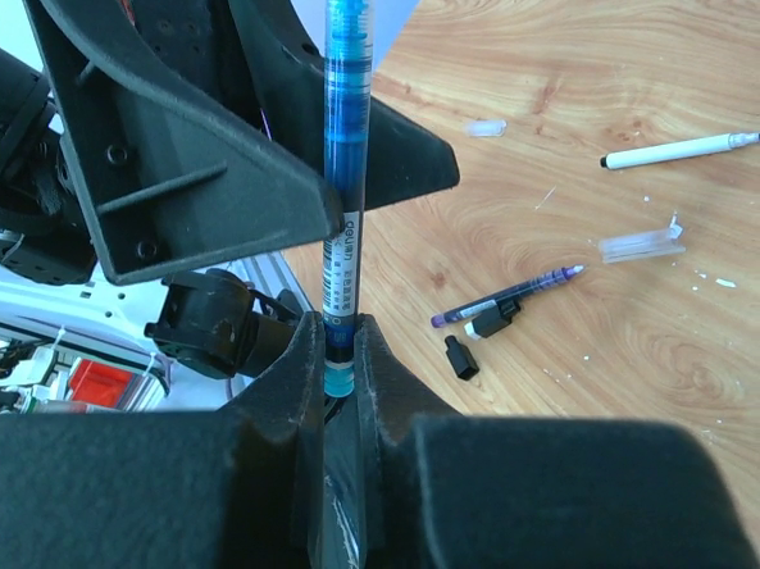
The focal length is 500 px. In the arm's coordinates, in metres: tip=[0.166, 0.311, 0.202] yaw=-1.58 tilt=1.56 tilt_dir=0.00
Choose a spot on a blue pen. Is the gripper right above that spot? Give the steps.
Blue pen: at (347, 53)
Spot straight below the gripper: (619, 461)
Error right in the image: about 0.062 m (as if seen from straight overhead; perspective puts the point's pixel left of the landing spot)
Error up in the image: about 0.015 m
Image right, in the arm's axes = (cos(yaw), sin(yaw)) = (cos(-1.58), sin(-1.58)) = (-0.009, -1.000)
Image up, in the arm's axes = (-sin(yaw), cos(yaw)) = (1.000, -0.009)
Move = error right * image right + error up * image up = 0.062 * (-0.009, -1.000) + 0.015 * (1.000, -0.009) = (0.014, -0.062) m
Target = tip + move = (0.166, 0.311) + (0.014, -0.062) = (0.180, 0.249) m
Distance to move = sqrt(0.014^2 + (-0.062)^2) = 0.064 m
Lined up (within 0.02 m)? 0.064 >= 0.02, so no
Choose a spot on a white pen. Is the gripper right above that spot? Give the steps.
White pen: at (713, 145)
Spot straight below the gripper: (619, 461)
Error right in the image: about 0.109 m
Error up in the image: about 0.142 m
Image right, in the arm's axes = (cos(yaw), sin(yaw)) = (cos(-1.58), sin(-1.58)) = (-0.009, -1.000)
Image up, in the arm's axes = (-sin(yaw), cos(yaw)) = (1.000, -0.009)
Move = error right * image right + error up * image up = 0.109 * (-0.009, -1.000) + 0.142 * (1.000, -0.009) = (0.141, -0.110) m
Target = tip + move = (0.166, 0.311) + (0.141, -0.110) = (0.307, 0.201) m
Distance to move = sqrt(0.141^2 + (-0.110)^2) = 0.179 m
Lined up (within 0.02 m)? 0.179 >= 0.02, so no
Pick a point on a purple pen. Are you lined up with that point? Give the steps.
Purple pen: at (561, 274)
Spot straight below the gripper: (619, 461)
Error right in the image: about 0.006 m (as if seen from straight overhead; perspective puts the point's pixel left of the landing spot)
Error up in the image: about 0.112 m
Image right, in the arm's axes = (cos(yaw), sin(yaw)) = (cos(-1.58), sin(-1.58)) = (-0.009, -1.000)
Image up, in the arm's axes = (-sin(yaw), cos(yaw)) = (1.000, -0.009)
Move = error right * image right + error up * image up = 0.006 * (-0.009, -1.000) + 0.112 * (1.000, -0.009) = (0.112, -0.007) m
Target = tip + move = (0.166, 0.311) + (0.112, -0.007) = (0.278, 0.304) m
Distance to move = sqrt(0.112^2 + (-0.007)^2) = 0.112 m
Lined up (within 0.02 m)? 0.112 >= 0.02, so no
